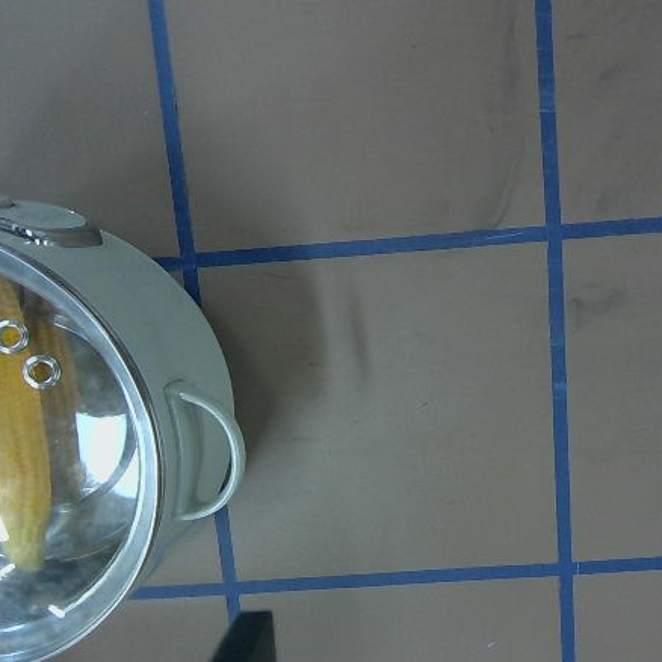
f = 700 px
<question>Advance the TCP 0.5 meters along its approach direction: would it remain short of the pot at (92, 442)?</question>
<answer>No</answer>
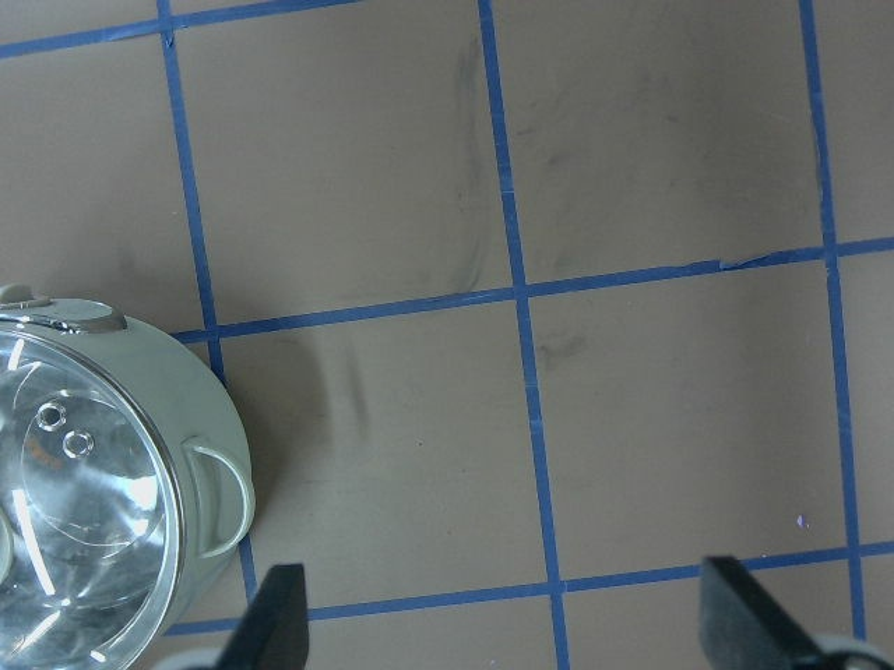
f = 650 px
<question>Advance the TCP 0.1 meters along its approach direction: would it remain short of the pot at (129, 494)?</question>
<answer>Yes</answer>
